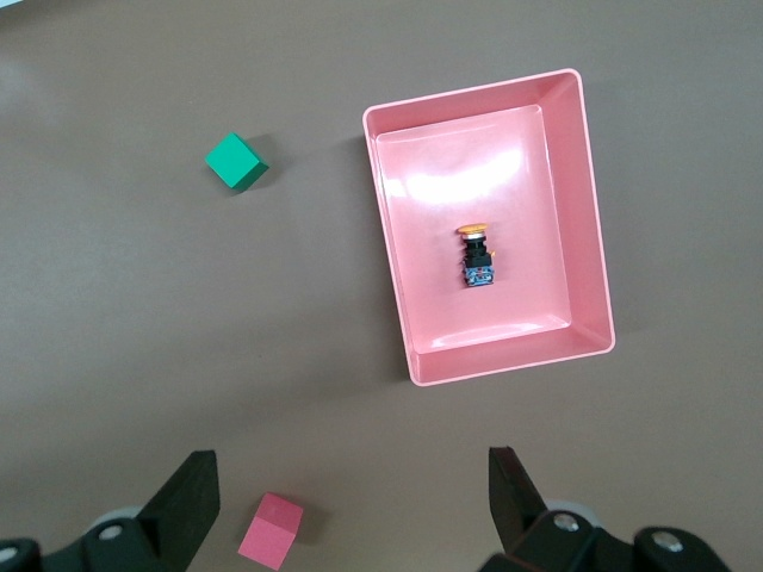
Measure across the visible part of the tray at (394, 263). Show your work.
True size ≈ 32.7 cm
Opposite edges: (469, 88), (521, 367)
Apparent size = sqrt((521 - 469)^2 + (367 - 88)^2) = 284 px
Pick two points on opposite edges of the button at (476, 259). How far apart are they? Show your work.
True size ≈ 7.7 cm
Opposite edges: (471, 226), (480, 285)
Apparent size = sqrt((480 - 471)^2 + (285 - 226)^2) = 60 px
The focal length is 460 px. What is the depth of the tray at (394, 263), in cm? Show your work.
Depth = focal length * true size / apparent size = 460 * 32.7 / 284 = 53.0 cm
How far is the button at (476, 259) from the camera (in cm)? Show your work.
Depth = focal length * true size / apparent size = 460 * 7.7 / 60 = 59.0 cm
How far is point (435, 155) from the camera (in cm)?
60.1
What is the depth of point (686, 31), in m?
0.576
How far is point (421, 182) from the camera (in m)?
0.607
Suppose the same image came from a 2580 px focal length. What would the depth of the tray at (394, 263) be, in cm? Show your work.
Depth = focal length * true size / apparent size = 2580 * 32.7 / 284 = 297.1 cm
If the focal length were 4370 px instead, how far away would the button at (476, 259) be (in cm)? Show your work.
Depth = focal length * true size / apparent size = 4370 * 7.7 / 60 = 560.8 cm
